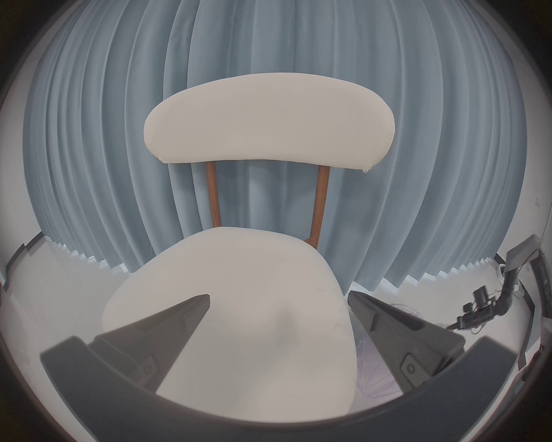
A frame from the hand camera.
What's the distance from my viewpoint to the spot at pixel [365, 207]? Roughly 43.7 cm
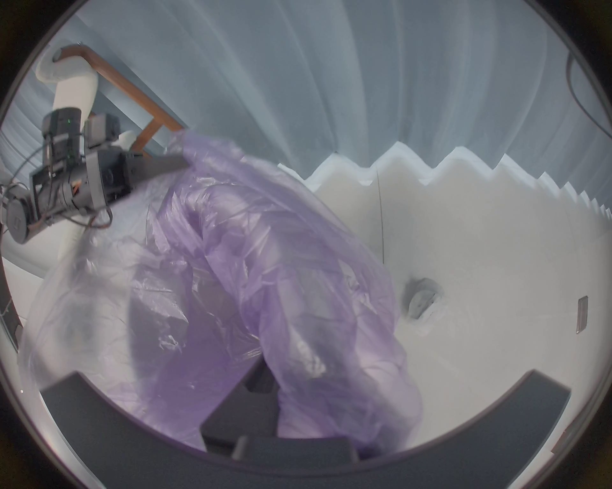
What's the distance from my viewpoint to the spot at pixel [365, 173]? Roughly 44.5 cm
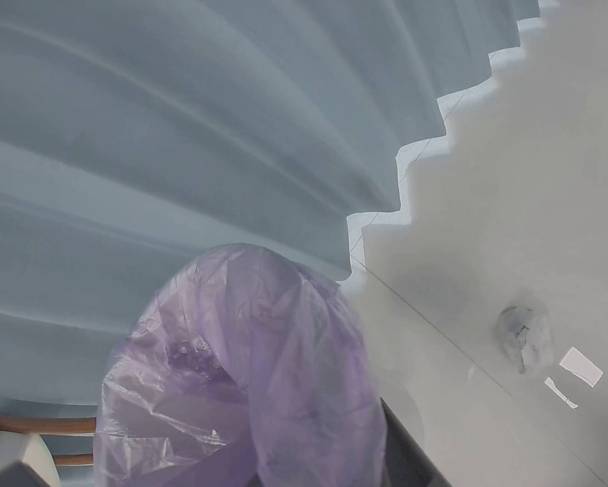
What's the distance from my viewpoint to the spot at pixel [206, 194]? Roughly 30.2 cm
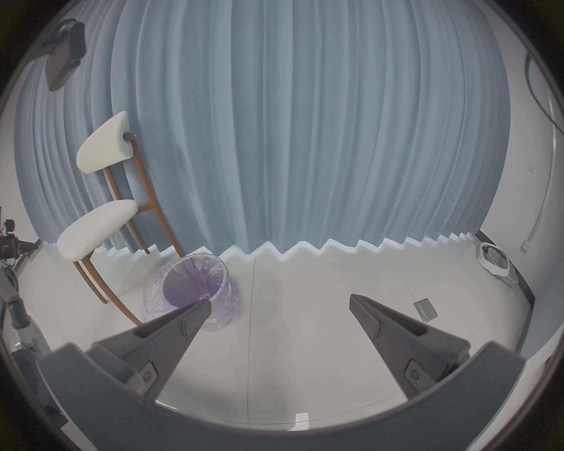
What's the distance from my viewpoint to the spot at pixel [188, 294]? Roughly 46.7 cm
